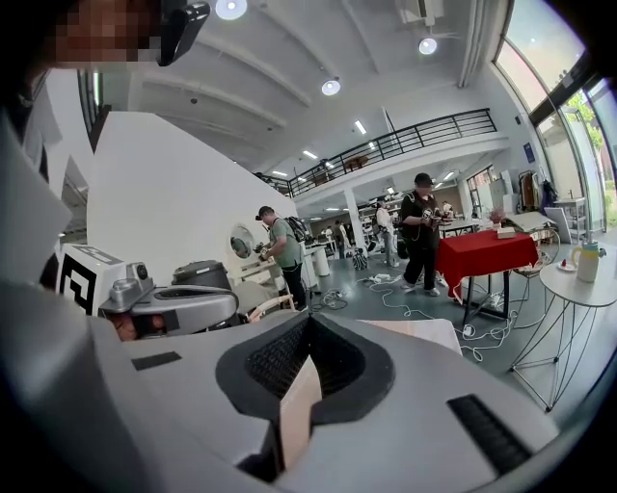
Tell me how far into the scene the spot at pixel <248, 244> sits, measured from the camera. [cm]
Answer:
It's roughly 253.2 centimetres from the lens.
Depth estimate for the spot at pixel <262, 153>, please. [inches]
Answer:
About 264.9 inches.
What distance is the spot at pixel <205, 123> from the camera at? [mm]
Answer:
3978 millimetres, roughly.
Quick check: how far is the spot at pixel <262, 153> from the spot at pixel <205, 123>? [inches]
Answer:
Looks like 124.5 inches.
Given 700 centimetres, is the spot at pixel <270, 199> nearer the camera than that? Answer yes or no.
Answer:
Yes
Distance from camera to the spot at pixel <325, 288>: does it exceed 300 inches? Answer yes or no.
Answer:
No
